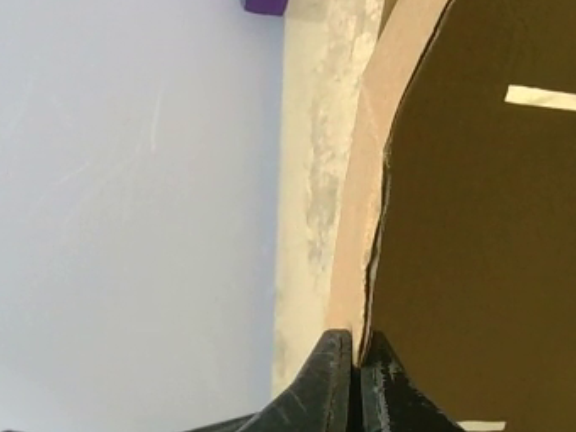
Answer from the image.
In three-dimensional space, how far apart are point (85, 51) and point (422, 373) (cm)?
54.2 cm
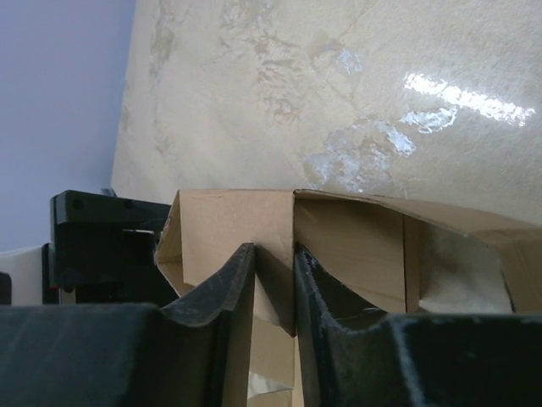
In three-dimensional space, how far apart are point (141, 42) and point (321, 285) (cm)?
57.1 cm
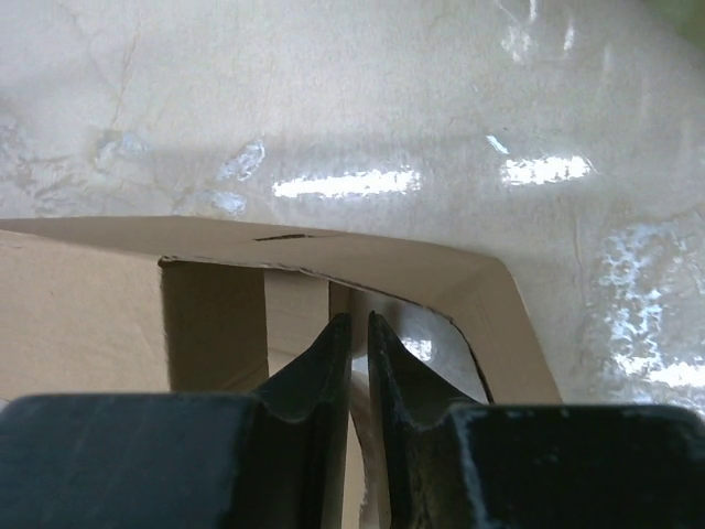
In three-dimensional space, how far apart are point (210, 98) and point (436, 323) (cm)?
15.2 cm
